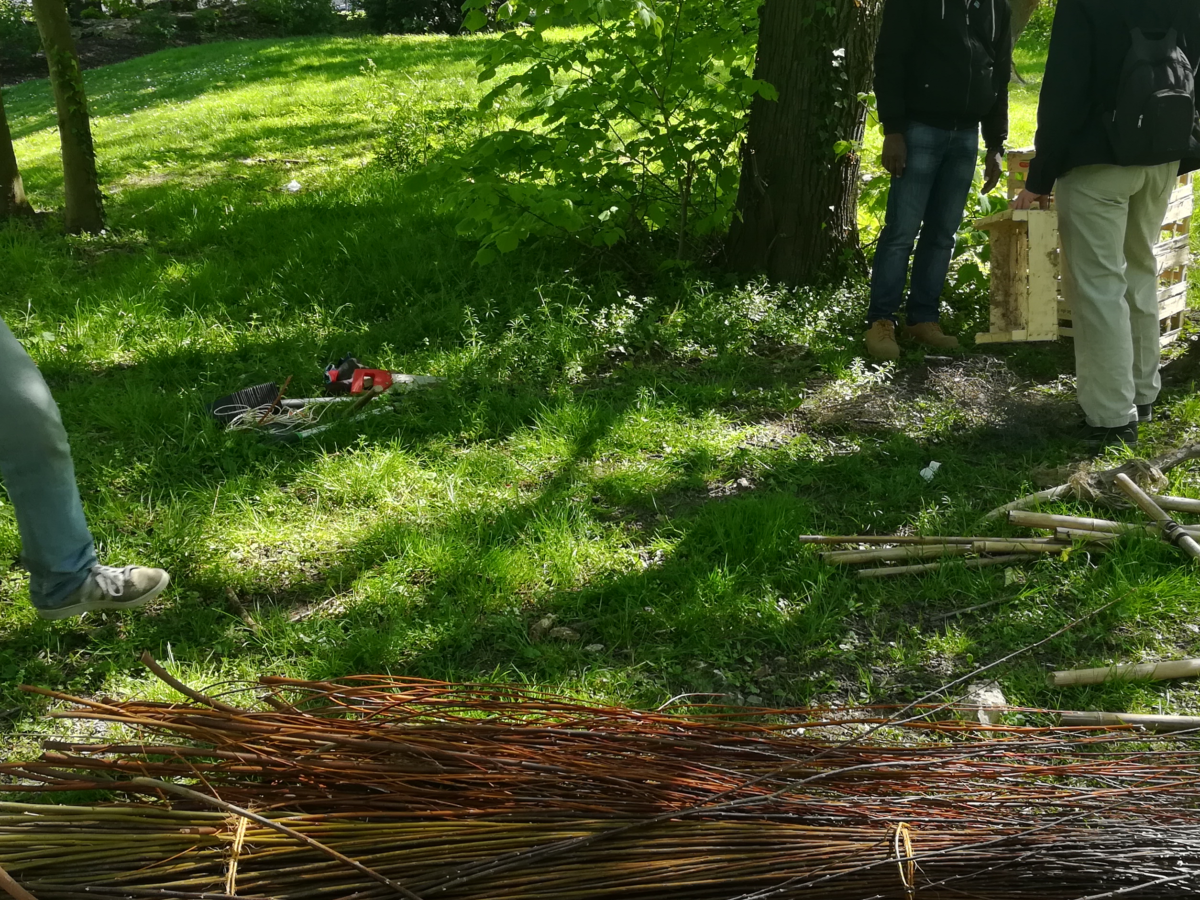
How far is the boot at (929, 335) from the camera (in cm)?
623.1
